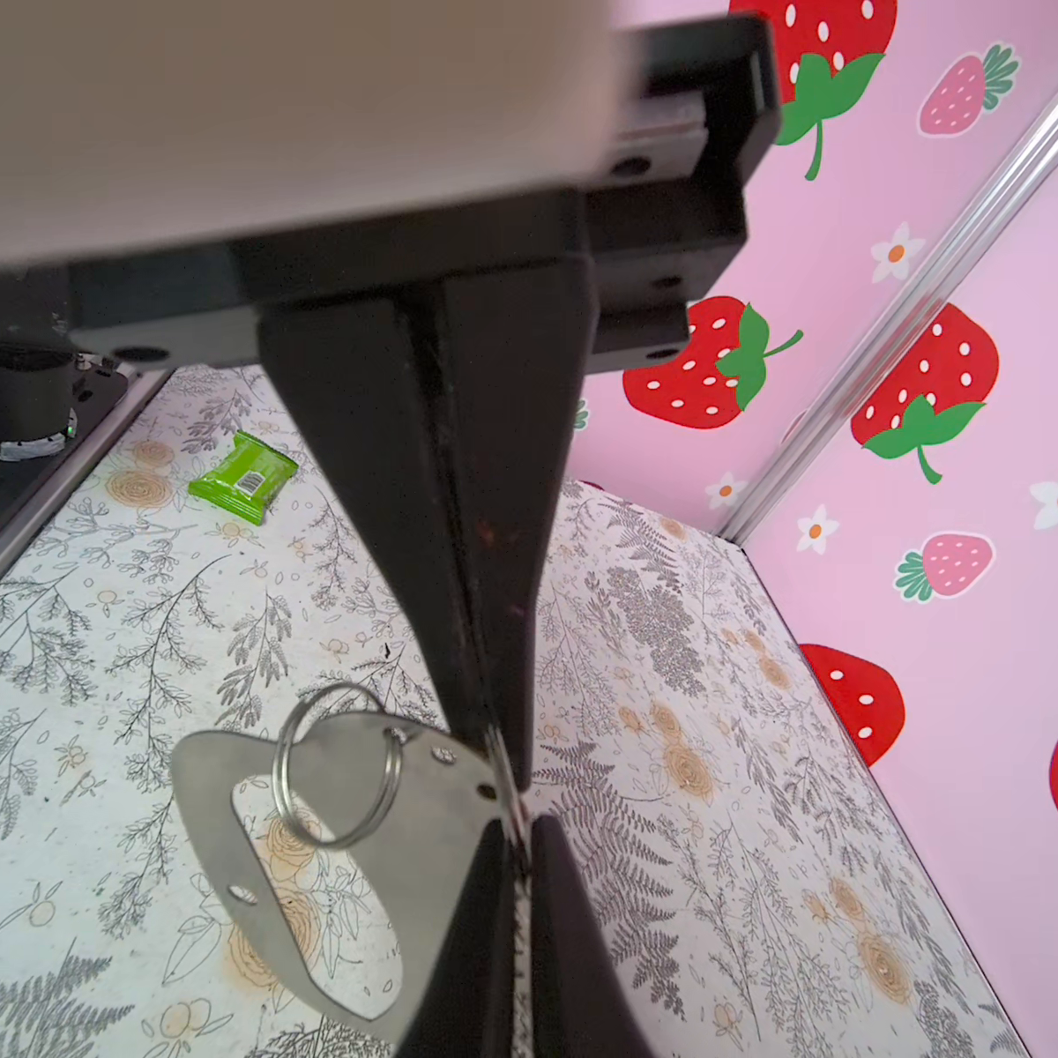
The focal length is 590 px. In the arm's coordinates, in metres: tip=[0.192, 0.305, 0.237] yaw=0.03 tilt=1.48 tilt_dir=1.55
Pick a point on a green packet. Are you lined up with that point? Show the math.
Green packet: at (241, 487)
Going straight down, the gripper lands: below the image
Offset right in the image ≈ -0.116 m
Offset up in the image ≈ 0.334 m
Image right, in the arm's axes = (cos(yaw), sin(yaw)) = (cos(0.03), sin(0.03)) = (1.000, 0.030)
Image up, in the arm's axes = (-sin(yaw), cos(yaw)) = (-0.030, 1.000)
Move = offset right × image right + offset up × image up = -0.116 × (1.000, 0.030) + 0.334 × (-0.030, 1.000) = (-0.126, 0.331) m
Target = tip + move = (0.192, 0.305) + (-0.126, 0.331) = (0.066, 0.636) m
Distance to move = √((-0.126)² + 0.331²) = 0.354 m
Lined up (within 0.02 m)? 0.354 ≥ 0.02, so no
